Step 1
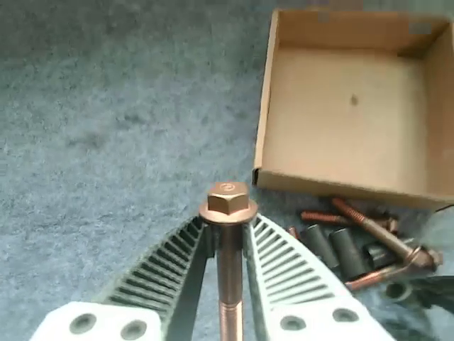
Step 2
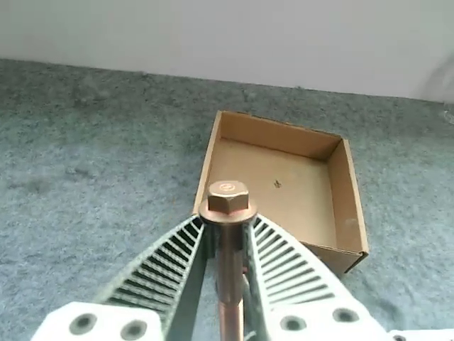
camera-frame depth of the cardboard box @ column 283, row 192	353 mm
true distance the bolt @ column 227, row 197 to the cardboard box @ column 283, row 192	251 mm
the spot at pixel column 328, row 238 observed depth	321 mm
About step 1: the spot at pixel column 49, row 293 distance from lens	251 mm
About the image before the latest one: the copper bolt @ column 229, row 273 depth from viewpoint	122 mm
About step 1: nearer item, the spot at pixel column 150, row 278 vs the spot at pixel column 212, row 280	The spot at pixel column 150, row 278
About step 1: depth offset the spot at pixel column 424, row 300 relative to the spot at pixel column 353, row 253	-65 mm
